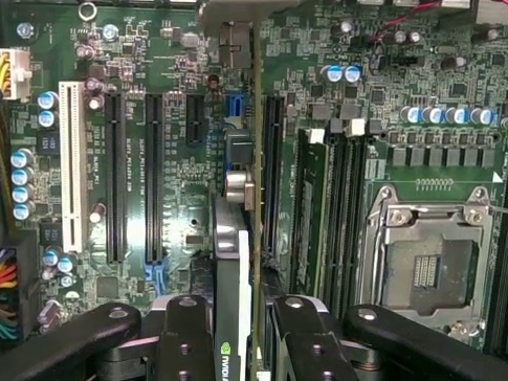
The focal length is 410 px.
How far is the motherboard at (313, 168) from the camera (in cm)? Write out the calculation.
Actual size ≈ 26.9 cm
Edge pixels: (14, 153), (505, 179)
Size in the image = sqrt((505 - 14)^2 + (179 - 153)^2) = 492 px
Distance from the camera = focal length * actual size / size in the image = 410 * 26.9 / 492 = 22.4 cm
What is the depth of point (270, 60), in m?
0.215
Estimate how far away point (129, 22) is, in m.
0.207
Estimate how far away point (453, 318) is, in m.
0.242
